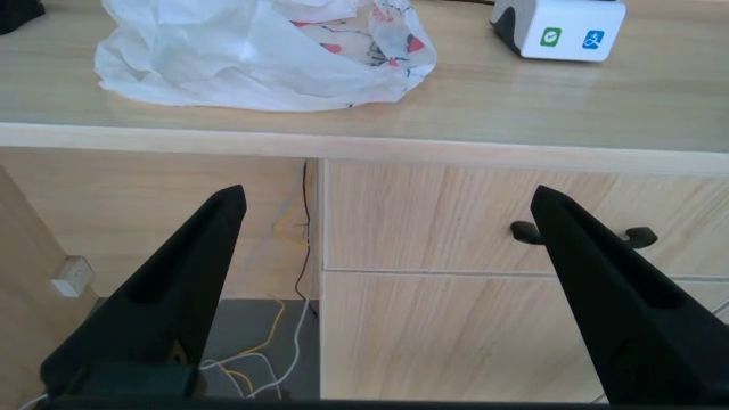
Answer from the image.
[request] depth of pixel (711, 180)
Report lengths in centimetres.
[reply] 26.4 centimetres
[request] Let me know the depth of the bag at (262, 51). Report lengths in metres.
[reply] 0.203 metres
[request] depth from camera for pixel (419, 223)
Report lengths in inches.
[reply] 12.2 inches
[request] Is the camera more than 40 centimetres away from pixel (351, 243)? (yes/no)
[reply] No
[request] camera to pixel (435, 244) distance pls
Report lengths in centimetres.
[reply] 32.6 centimetres
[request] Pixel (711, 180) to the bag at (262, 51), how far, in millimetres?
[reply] 312 millimetres
